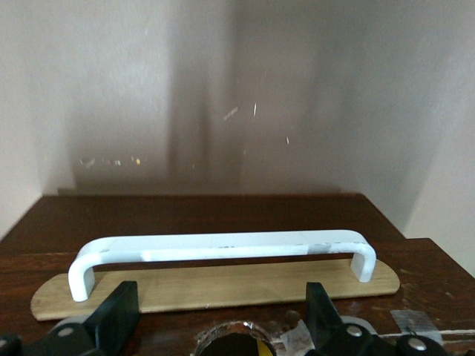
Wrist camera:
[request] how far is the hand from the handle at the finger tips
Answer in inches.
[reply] About 1.2 inches
